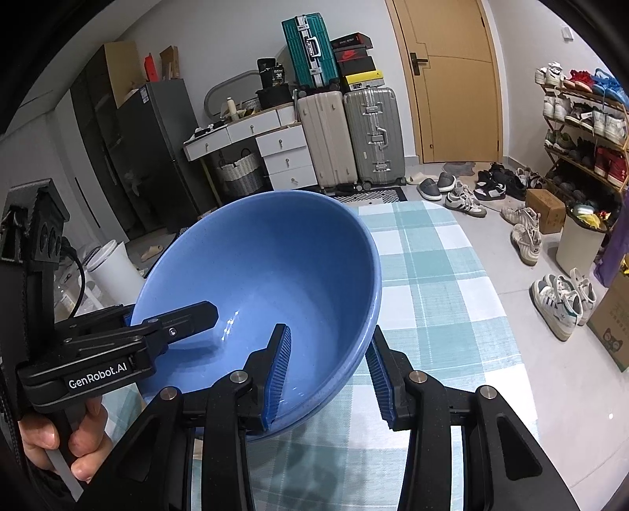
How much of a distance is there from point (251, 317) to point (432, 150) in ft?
7.46

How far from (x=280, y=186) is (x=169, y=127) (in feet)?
3.74

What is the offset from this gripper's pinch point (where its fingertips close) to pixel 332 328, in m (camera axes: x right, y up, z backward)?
(0.003, -0.001, -0.024)

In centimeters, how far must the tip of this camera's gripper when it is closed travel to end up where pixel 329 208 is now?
8.1

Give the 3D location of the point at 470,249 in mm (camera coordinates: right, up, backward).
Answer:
(249, 38, -360)

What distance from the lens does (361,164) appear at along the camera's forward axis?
1573mm

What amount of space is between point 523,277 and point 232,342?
1.11 metres

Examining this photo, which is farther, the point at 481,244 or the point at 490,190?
the point at 490,190

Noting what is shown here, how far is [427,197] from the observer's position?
1407 mm

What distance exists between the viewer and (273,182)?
1.73 m

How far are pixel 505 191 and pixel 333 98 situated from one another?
1314 millimetres

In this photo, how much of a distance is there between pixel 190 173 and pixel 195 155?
235mm

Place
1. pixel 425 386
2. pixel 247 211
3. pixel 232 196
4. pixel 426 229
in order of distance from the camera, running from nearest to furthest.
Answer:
1. pixel 425 386
2. pixel 247 211
3. pixel 426 229
4. pixel 232 196

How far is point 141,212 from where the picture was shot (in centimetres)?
195.3

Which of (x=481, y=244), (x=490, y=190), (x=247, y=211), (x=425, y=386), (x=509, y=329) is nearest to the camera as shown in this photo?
(x=425, y=386)

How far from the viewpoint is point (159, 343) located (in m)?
0.11

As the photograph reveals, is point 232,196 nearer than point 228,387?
No

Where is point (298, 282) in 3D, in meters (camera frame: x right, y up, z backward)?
(-0.021, -0.008, -0.184)

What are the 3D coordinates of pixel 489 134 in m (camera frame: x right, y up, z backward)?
(1.561, 1.309, -1.621)

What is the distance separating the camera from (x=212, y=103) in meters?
1.58

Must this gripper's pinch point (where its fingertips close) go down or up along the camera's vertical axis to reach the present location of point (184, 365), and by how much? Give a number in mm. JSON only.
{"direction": "down", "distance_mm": 33}

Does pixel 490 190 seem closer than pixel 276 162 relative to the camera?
Yes

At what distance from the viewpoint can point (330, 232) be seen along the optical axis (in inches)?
6.20

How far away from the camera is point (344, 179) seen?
5.451 ft

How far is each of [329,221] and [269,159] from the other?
1.70 metres

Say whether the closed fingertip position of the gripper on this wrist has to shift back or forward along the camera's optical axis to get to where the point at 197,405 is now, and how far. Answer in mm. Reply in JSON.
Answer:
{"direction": "back", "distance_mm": 66}

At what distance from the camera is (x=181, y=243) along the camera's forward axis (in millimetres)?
170
